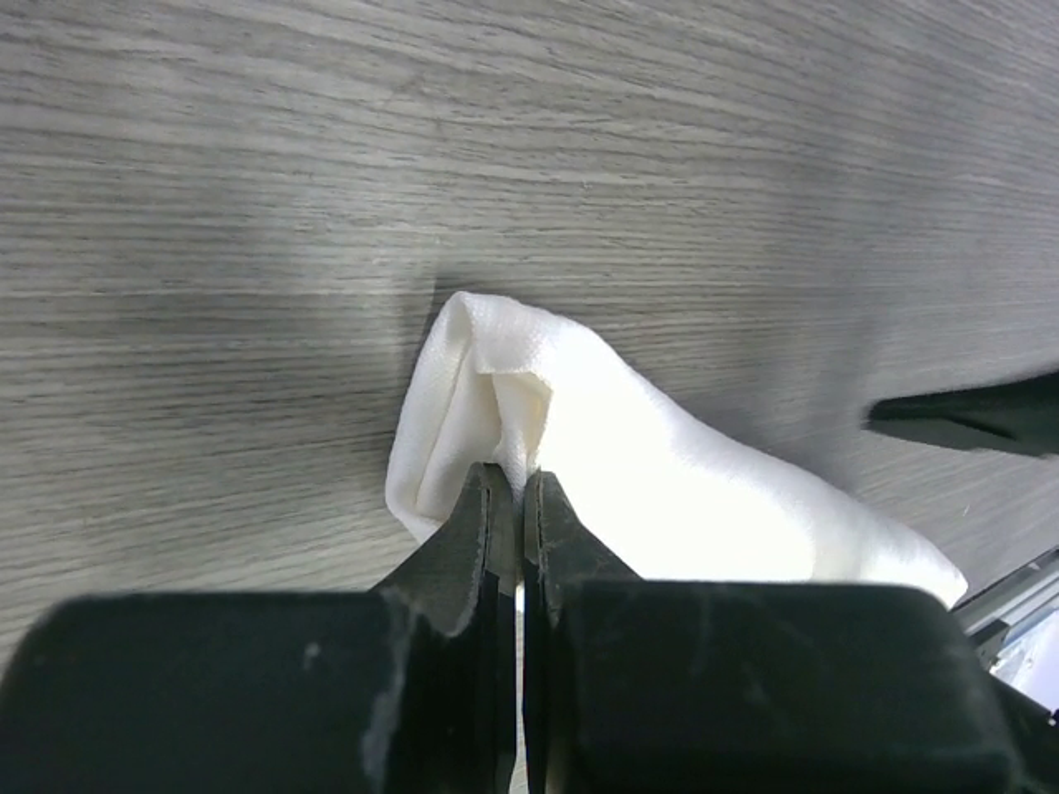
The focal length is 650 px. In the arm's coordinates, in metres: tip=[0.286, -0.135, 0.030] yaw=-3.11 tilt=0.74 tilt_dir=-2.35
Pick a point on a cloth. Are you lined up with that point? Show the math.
Cloth: at (520, 389)
Going straight down, the gripper lands at: (474, 448)
Offset right in the image ≈ 0.002 m
Offset up in the image ≈ 0.022 m
Image right, in the arm's axes = (cos(yaw), sin(yaw)) = (cos(-3.11), sin(-3.11)) = (-1.000, -0.032)
Image up, in the arm's axes = (-sin(yaw), cos(yaw)) = (0.032, -1.000)
Move = offset right × image right + offset up × image up = 0.002 × (-1.000, -0.032) + 0.022 × (0.032, -1.000) = (-0.001, -0.022) m
Goal = tip + move = (0.286, -0.135) + (-0.001, -0.022) = (0.285, -0.157) m
Distance to move = √((-0.001)² + (-0.022)²) = 0.022 m
Lined up (within 0.02 m)? 0.022 ≥ 0.02, so no
